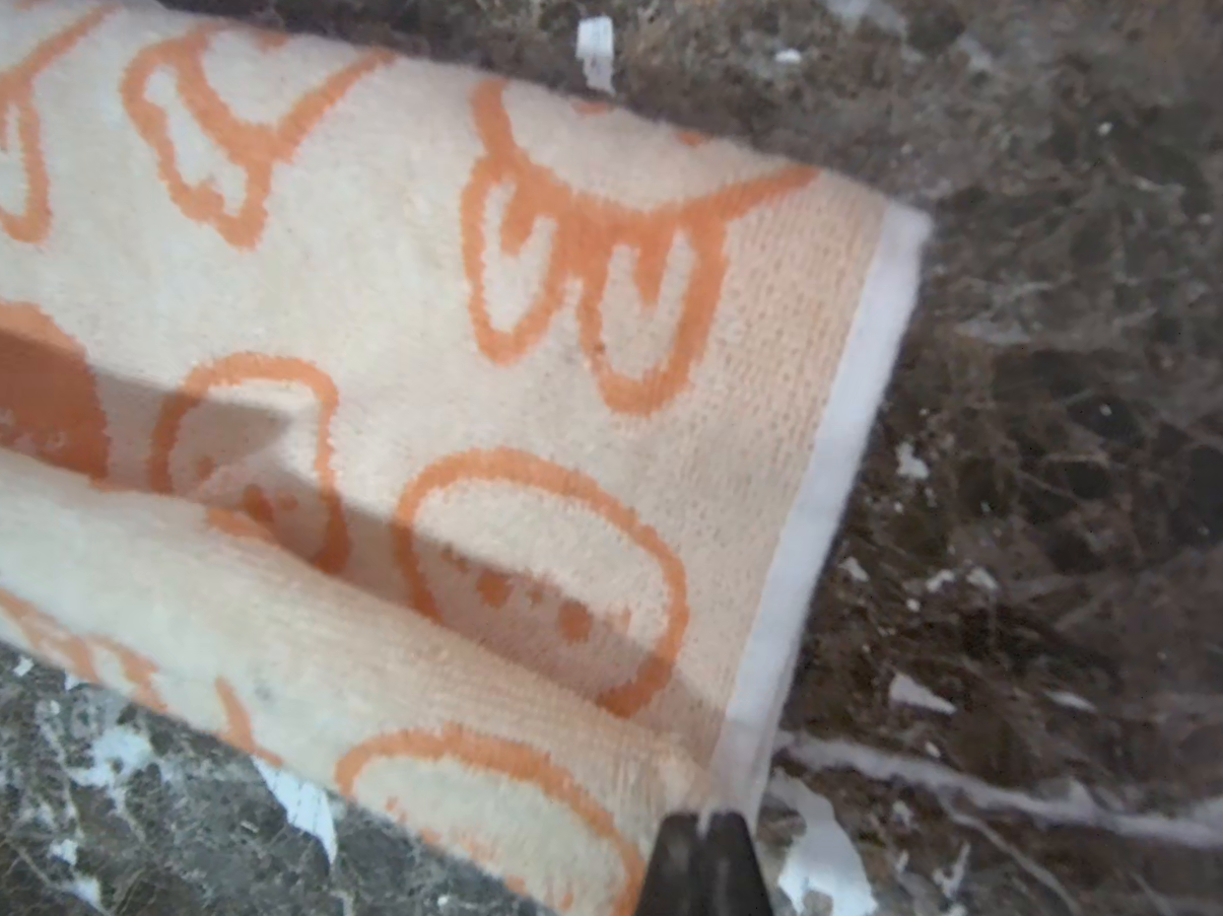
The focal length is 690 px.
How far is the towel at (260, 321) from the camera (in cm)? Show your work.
Actual span: about 10.9 cm
Opposite edges: (141, 703), (346, 45)
Apparent span = sqrt((346 - 141)^2 + (703 - 45)^2) = 689 px
Depth = focal length * actual span / apparent span = 690 * 10.9 / 689 = 10.9 cm
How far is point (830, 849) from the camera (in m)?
0.116
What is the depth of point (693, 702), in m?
0.109
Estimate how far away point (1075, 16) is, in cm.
9.7
